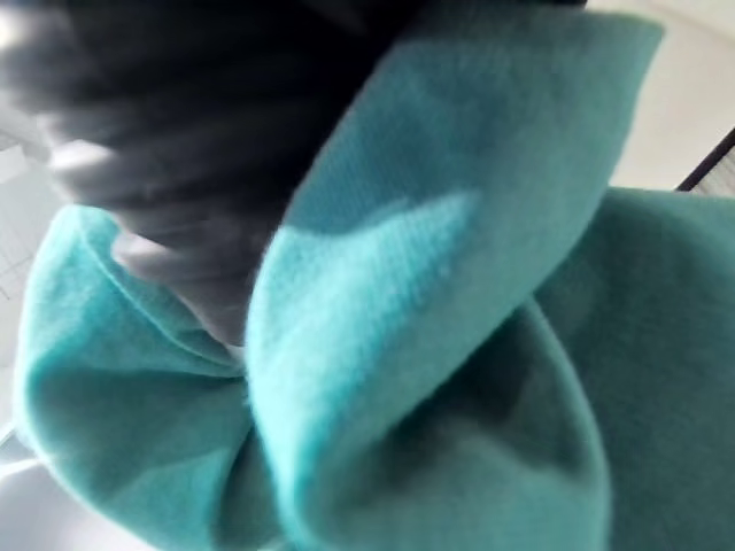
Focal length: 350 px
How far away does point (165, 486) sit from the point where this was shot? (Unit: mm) about 68 mm
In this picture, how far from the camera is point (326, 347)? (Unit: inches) about 1.9 in
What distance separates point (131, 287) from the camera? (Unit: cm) about 7.4 cm
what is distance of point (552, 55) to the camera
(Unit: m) about 0.039 m
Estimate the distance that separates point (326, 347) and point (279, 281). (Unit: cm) about 1.1 cm
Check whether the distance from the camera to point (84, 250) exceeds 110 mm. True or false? false
